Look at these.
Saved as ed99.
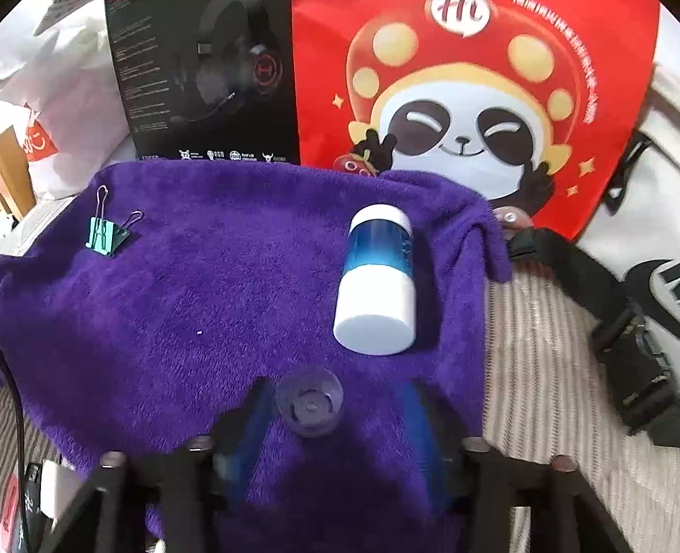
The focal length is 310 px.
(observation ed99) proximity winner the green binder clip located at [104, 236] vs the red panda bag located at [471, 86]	The red panda bag.
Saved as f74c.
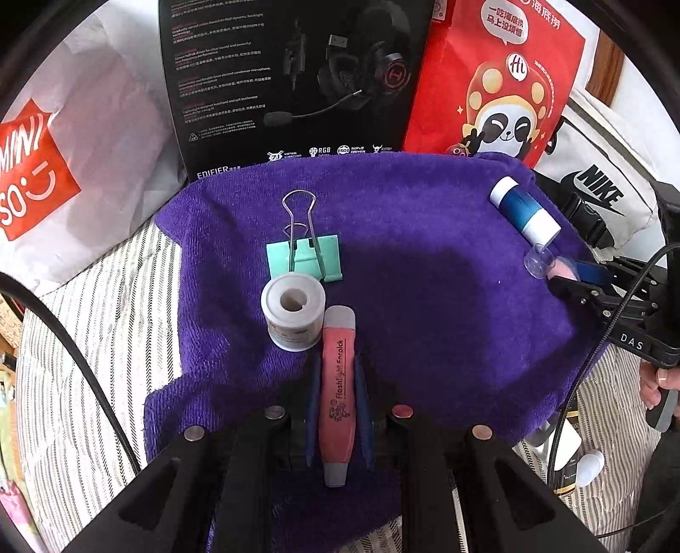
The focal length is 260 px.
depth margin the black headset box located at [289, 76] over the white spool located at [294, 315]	3.2 centimeters.
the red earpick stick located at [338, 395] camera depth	10.7 centimeters.
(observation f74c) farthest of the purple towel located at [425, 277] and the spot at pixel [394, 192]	The spot at pixel [394, 192].
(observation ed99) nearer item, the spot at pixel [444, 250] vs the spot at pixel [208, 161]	The spot at pixel [444, 250].
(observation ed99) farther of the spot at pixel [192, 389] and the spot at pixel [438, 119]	The spot at pixel [438, 119].
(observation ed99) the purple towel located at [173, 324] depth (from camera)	15.2 centimeters.
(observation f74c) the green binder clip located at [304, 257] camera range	14.3 centimeters.
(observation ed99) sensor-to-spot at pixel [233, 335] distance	14.9 centimeters.
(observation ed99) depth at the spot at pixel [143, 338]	14.6 centimeters.
